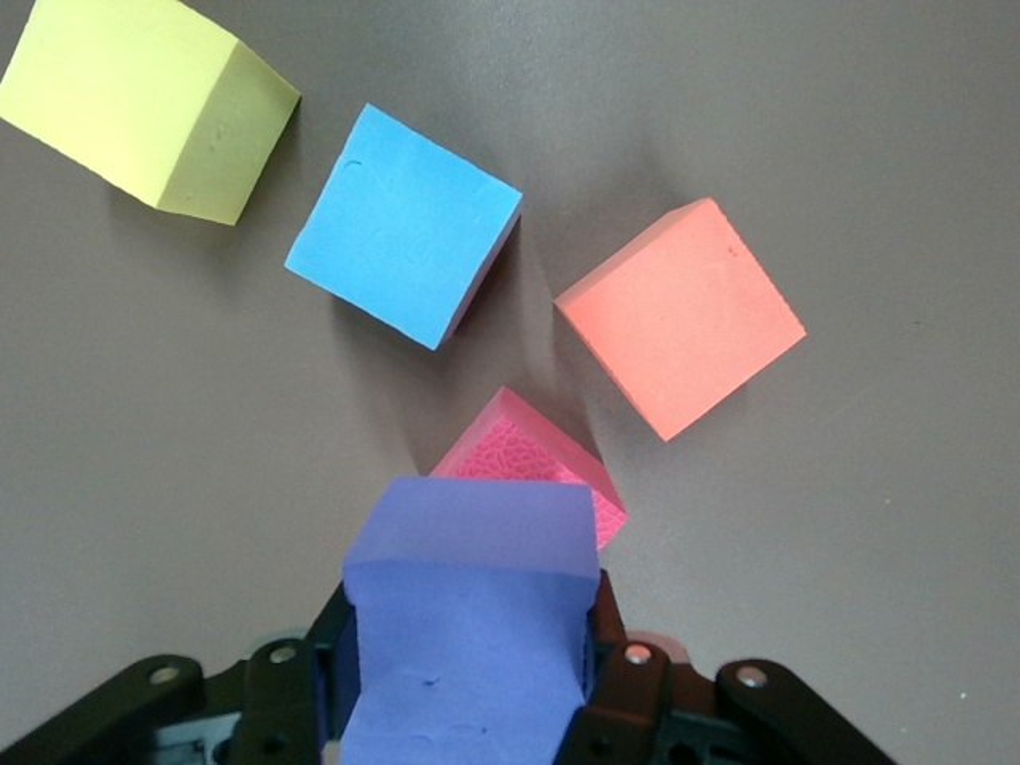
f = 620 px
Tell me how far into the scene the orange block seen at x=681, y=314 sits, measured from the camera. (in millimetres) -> 211 mm.
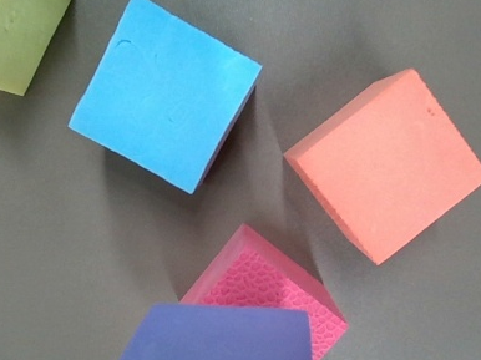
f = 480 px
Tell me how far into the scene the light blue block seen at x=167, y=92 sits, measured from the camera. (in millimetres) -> 199 mm.
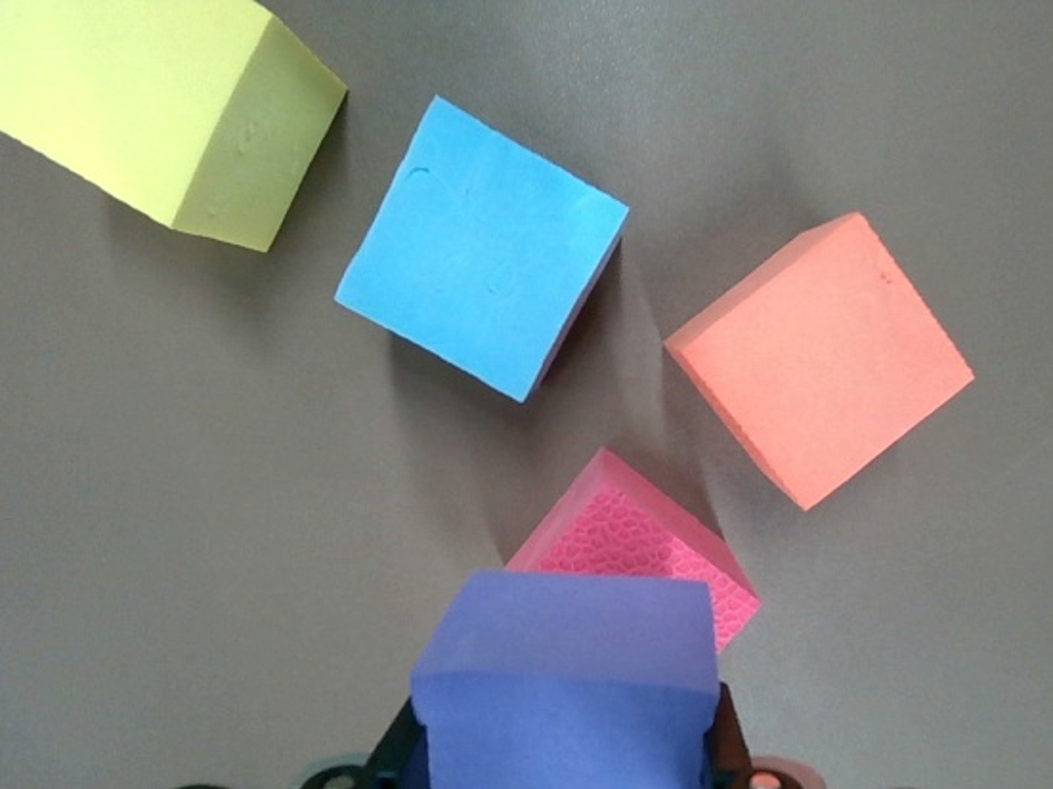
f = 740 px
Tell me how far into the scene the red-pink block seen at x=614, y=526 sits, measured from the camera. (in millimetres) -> 213 mm.
